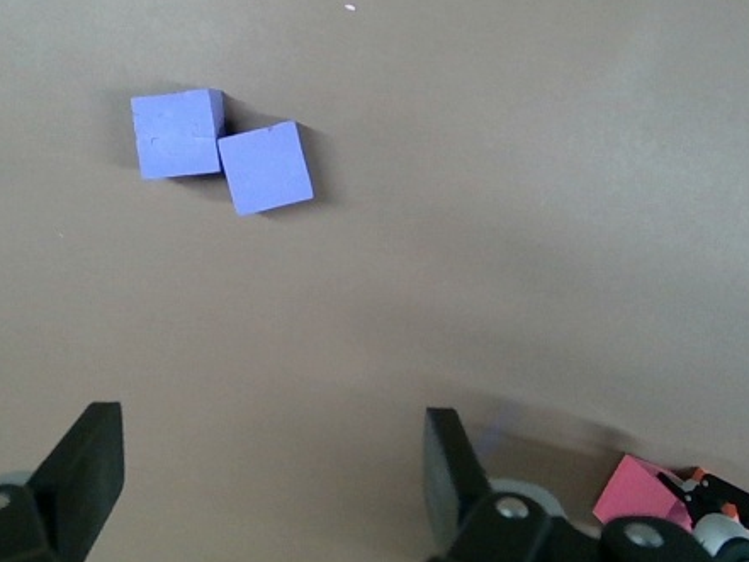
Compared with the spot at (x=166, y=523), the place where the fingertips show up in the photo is higher.
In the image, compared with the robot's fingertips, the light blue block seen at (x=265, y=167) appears higher.
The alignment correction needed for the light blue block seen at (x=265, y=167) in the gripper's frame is 0.03 m left and 0.06 m up.
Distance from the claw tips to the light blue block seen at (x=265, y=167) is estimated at 0.34 m.
